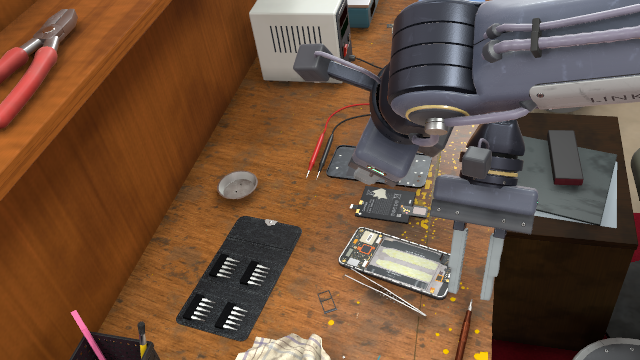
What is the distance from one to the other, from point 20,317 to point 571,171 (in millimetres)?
1128

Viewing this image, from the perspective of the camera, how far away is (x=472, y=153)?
0.601 meters

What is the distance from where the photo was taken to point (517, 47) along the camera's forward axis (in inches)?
13.46

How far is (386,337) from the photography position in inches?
28.96

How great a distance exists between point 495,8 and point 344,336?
0.485 meters

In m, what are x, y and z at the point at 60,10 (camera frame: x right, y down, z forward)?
(-0.251, -0.164, 0.583)

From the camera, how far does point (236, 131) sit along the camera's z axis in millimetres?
1075

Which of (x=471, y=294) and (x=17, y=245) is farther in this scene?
(x=471, y=294)

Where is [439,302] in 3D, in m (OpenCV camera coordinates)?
(0.151, 0.155, 0.763)

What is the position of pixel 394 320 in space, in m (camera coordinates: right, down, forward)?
(0.093, 0.175, 0.752)

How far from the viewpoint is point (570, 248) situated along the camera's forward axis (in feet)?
4.137

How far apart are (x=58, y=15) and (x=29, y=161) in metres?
0.188

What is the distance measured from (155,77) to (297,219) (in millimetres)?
294

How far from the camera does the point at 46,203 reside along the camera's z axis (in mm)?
681

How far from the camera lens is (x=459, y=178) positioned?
2.226ft

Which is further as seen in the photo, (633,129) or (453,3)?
(633,129)

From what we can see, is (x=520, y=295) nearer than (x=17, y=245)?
No

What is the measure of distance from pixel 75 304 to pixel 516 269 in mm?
955

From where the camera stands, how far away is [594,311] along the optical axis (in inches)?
54.37

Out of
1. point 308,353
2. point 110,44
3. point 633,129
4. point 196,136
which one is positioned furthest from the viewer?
point 633,129

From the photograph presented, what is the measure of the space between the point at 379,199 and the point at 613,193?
0.684m

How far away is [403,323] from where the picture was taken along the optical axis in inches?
29.40

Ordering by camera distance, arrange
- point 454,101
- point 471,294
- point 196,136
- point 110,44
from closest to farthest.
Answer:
point 454,101 → point 110,44 → point 471,294 → point 196,136
